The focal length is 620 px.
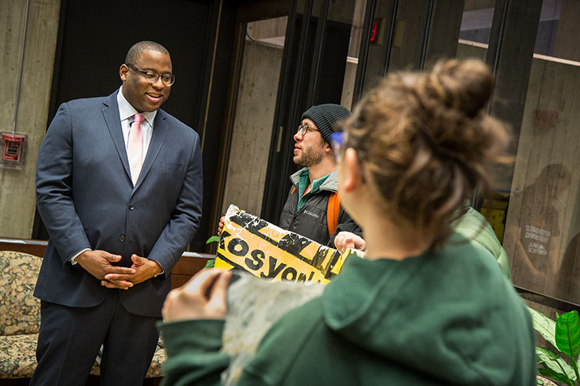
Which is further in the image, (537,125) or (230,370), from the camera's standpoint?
(537,125)

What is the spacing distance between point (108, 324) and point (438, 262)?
6.33 feet

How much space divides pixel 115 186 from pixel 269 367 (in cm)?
175

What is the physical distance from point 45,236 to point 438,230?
587 cm

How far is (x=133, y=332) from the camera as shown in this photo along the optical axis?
247 cm

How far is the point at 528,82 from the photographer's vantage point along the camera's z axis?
127 inches

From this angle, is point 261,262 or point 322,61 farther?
point 322,61

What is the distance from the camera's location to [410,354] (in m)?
0.71

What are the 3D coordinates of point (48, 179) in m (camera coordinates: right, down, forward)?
(-0.91, -0.05, 2.34)

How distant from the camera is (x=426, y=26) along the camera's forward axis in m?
3.98

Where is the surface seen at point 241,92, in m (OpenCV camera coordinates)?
(-0.52, -1.08, 6.62)

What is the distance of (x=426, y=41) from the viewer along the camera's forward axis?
396 centimetres

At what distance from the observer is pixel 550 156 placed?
10.3 feet

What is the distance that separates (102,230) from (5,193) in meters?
4.00

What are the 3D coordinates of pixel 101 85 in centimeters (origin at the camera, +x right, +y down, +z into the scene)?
(-184, -105, 607)

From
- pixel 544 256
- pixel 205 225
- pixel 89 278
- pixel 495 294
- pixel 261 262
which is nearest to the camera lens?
pixel 495 294

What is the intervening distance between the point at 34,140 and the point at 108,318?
401 centimetres

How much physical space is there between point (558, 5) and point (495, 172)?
90 cm

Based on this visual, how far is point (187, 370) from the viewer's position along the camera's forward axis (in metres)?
0.85

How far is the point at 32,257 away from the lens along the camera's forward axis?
12.0 feet

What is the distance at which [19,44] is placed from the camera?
577 cm

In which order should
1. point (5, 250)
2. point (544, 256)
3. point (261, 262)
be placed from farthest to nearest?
point (5, 250), point (544, 256), point (261, 262)

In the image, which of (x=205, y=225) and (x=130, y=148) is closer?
(x=130, y=148)
